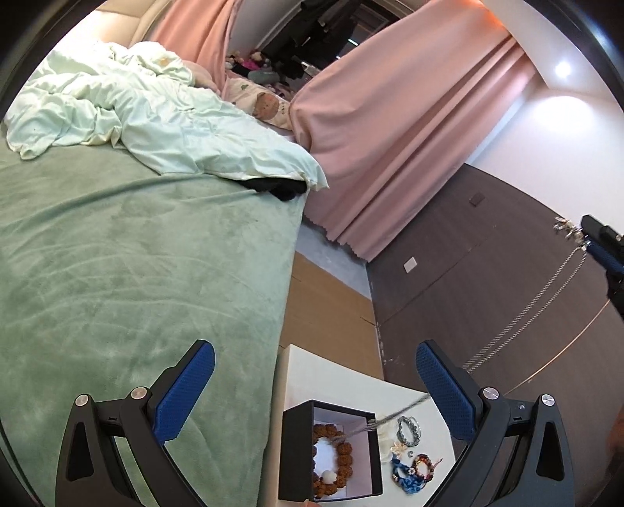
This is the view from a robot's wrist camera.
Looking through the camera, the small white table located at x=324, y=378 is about 33.2 cm away.
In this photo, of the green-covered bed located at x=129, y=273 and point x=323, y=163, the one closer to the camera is the green-covered bed located at x=129, y=273.
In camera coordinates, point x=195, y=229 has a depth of 36.8 cm.
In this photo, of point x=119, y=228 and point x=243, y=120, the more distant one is point x=243, y=120.
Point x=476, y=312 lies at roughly 85.7 cm from the camera.
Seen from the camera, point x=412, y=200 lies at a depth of 151.6 cm.
